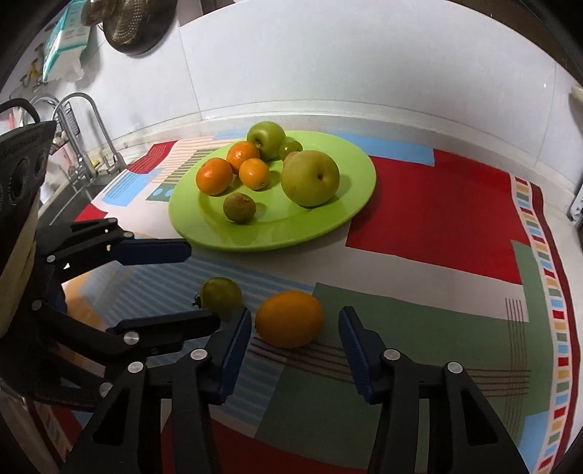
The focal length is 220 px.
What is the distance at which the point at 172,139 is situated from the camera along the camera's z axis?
0.38 meters

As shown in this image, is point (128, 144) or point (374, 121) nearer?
point (374, 121)

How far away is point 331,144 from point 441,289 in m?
0.21

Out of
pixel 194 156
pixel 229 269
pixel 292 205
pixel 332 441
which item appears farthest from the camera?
pixel 194 156

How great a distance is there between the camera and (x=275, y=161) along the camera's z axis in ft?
0.85

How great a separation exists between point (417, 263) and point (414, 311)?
0.04 m

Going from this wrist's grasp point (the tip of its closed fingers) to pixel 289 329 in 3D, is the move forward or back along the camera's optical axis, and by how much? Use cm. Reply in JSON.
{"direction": "back", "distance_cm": 2.0}

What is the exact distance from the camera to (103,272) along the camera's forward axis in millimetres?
183

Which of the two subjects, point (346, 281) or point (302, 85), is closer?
point (346, 281)

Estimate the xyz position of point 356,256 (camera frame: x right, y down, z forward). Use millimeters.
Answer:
(47, 4, 164)

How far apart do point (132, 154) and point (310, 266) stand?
58.9 centimetres

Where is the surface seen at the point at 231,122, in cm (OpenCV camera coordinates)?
(-10.5, -21.4, 32.1)

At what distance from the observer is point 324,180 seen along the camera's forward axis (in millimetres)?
169

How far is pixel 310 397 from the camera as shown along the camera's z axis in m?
0.10

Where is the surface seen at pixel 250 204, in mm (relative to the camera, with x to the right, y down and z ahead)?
(-37, -38, 182)

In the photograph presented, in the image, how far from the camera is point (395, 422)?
44 mm

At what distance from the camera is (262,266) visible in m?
0.17

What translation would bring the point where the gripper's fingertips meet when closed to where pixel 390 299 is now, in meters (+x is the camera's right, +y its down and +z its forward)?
(0.063, -0.004, 0.008)

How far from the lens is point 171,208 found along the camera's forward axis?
20.1 centimetres

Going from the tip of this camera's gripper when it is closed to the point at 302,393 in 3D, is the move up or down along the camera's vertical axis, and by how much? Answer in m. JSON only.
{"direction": "down", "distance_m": 0.043}

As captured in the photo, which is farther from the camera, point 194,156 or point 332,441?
point 194,156

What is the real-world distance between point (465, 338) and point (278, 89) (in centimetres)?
36.5

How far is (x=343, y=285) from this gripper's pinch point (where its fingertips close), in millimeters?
40

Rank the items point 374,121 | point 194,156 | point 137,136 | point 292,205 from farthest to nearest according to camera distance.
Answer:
point 137,136, point 194,156, point 374,121, point 292,205

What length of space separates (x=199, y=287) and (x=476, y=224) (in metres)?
0.26

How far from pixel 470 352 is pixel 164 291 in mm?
232

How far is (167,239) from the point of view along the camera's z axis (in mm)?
135
